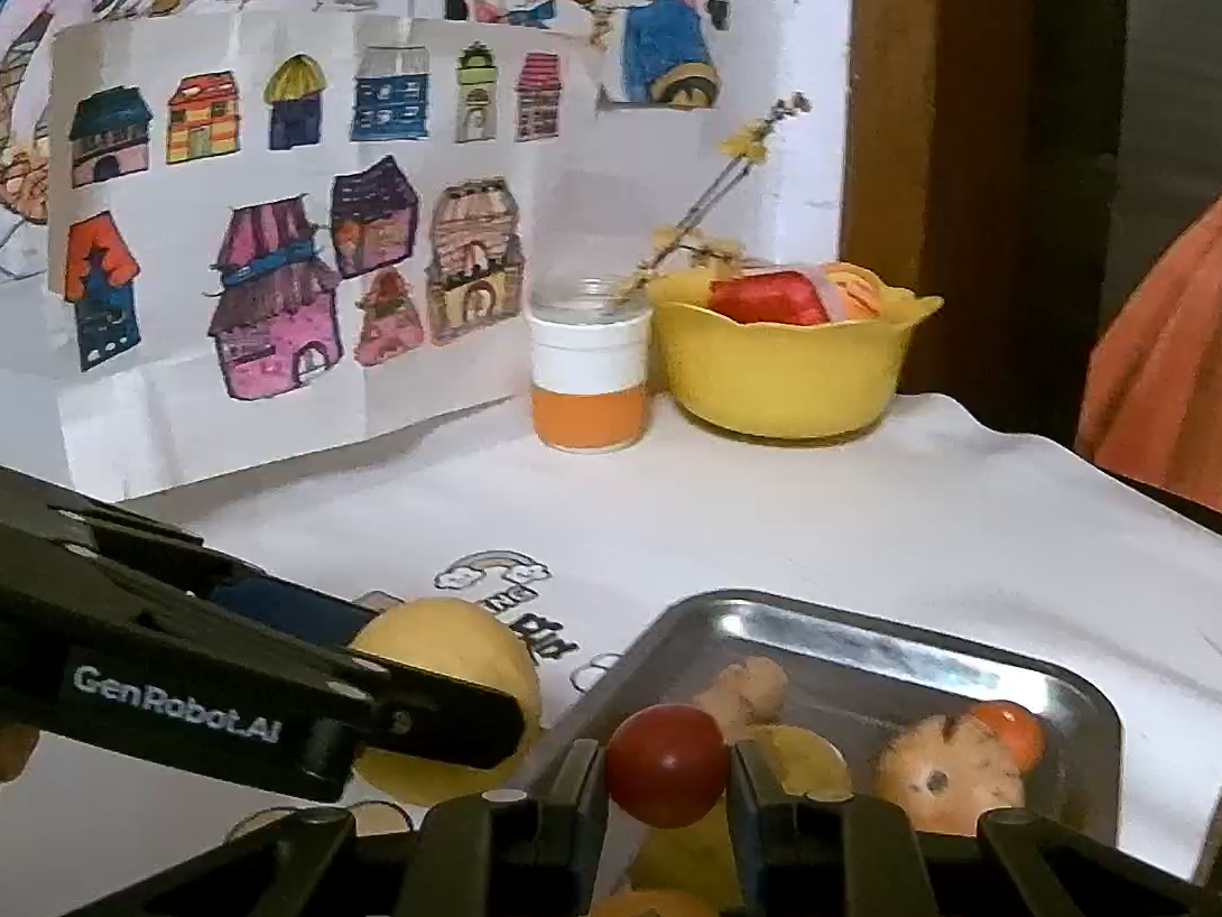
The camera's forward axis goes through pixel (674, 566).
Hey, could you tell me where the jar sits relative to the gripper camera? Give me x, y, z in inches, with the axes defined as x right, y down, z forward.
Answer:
-1.9, -5.5, 20.5
